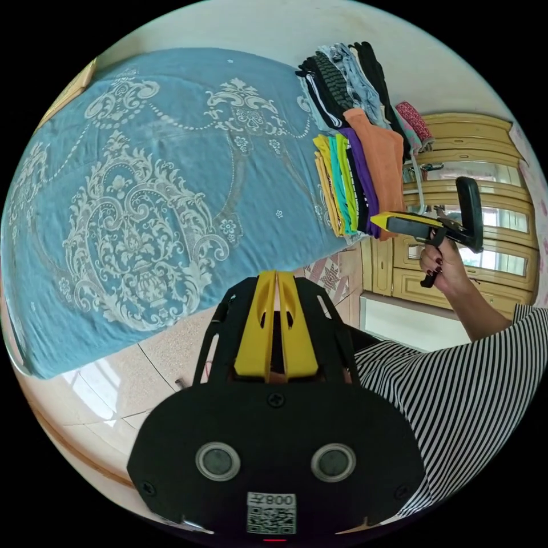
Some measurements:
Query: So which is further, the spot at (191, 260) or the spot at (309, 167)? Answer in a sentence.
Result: Of the pair the spot at (191, 260) and the spot at (309, 167), the one farther out is the spot at (309, 167).
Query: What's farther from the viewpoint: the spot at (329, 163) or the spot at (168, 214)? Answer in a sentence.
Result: Between the spot at (168, 214) and the spot at (329, 163), the one that lies farther from the camera is the spot at (329, 163).
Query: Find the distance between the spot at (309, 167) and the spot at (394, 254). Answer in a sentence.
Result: A string stretched from the spot at (309, 167) to the spot at (394, 254) would measure 201.6 cm.
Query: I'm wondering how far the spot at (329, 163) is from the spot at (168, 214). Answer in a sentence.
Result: The segment joining the spot at (168, 214) and the spot at (329, 163) has a length of 64.8 cm.
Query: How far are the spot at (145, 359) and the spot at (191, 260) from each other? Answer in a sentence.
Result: Measured in 3D, the distance from the spot at (145, 359) to the spot at (191, 260) is 113.9 cm.
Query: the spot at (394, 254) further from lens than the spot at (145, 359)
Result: Yep.
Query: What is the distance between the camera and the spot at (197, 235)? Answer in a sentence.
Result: Measured from the camera, the spot at (197, 235) is 40.5 cm away.
